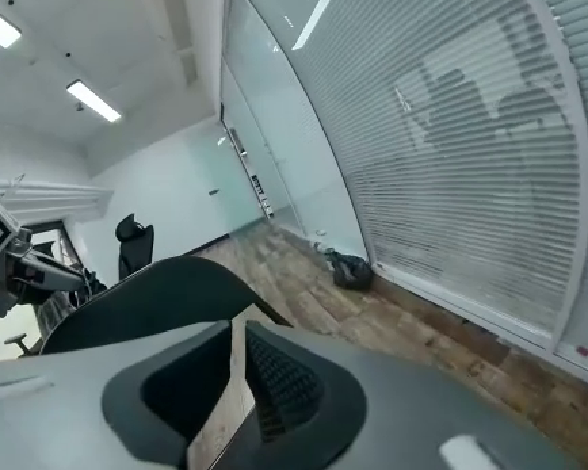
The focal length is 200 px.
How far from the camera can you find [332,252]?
1.596 m

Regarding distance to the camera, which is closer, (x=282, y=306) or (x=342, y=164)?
(x=342, y=164)

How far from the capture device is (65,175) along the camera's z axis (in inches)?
82.13

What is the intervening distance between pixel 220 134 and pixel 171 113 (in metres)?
1.176

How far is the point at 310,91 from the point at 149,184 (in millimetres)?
3824

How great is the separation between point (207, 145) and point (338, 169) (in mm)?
3465

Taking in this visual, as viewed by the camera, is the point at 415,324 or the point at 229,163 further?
the point at 229,163

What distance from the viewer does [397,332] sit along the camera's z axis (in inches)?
36.04

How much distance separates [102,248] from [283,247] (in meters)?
3.595

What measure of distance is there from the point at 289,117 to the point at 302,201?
0.829 m

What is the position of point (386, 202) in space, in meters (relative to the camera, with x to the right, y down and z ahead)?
(0.482, -0.160, 1.046)

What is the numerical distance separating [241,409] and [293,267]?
129.5 centimetres

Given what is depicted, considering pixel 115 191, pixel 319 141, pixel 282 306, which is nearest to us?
pixel 319 141

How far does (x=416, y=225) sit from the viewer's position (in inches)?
36.99

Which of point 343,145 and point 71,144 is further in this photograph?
point 71,144

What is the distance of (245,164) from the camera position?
13.181 feet

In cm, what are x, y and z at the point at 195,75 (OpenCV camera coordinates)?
(-189.9, -341.8, 323.5)

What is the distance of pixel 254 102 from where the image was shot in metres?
1.823

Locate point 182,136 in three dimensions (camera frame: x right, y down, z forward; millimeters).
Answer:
(-2219, -2059, 3470)

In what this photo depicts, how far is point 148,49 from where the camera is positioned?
1.849 m

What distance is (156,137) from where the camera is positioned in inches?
128.94

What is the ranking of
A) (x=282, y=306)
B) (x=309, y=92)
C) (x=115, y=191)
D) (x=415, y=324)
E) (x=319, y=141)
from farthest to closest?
(x=115, y=191) → (x=282, y=306) → (x=319, y=141) → (x=309, y=92) → (x=415, y=324)

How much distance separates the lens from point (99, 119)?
238.5 cm
